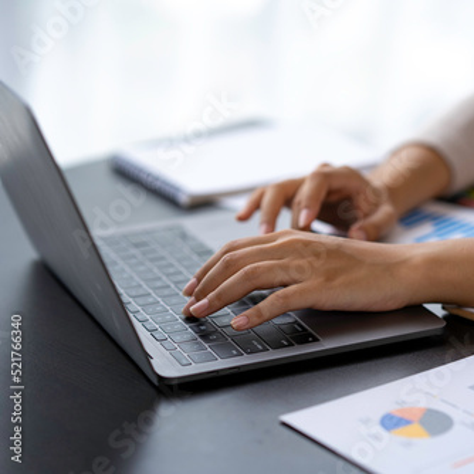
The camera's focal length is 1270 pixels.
(1) Next: the spiral notebook @ column 237, row 159 or the laptop keyboard @ column 162, row 300, which is closer to the camera?
[A] the spiral notebook
[B] the laptop keyboard
Solution: B
(2) Estimate how far from the lens the spot at pixel column 420, row 257 is.
[A] 0.978 metres
[B] 2.130 metres
[C] 3.143 metres
[D] 1.443 metres
Solution: A
(3) Need to know if the spot at pixel column 379, row 273 is further from the camera than the spot at pixel column 241, row 156.
[A] No
[B] Yes
Solution: A
(4) How far back from the lens is the spot at pixel column 152, row 270?
[A] 1.029 metres
[B] 0.326 metres
[C] 1.828 metres
[D] 0.579 metres
Solution: A
